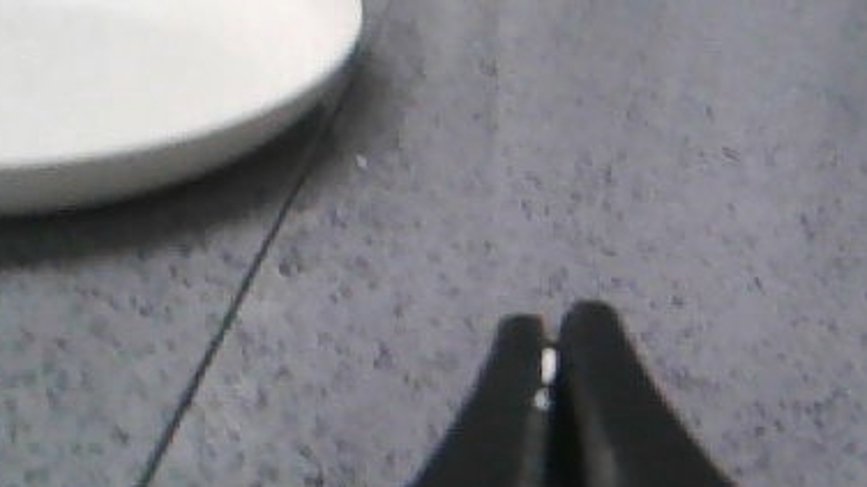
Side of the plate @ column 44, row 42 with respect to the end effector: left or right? Relative to the gripper, the plate @ column 44, row 42 is on the left.
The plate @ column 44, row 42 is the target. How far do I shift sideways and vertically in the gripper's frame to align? The sideways and vertical offset from the gripper's axis to the plate @ column 44, row 42 is 0.16 meters to the left and 0.04 meters down.
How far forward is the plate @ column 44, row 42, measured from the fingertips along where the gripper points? To be level with the plate @ column 44, row 42, the gripper must still advance 0.23 meters.
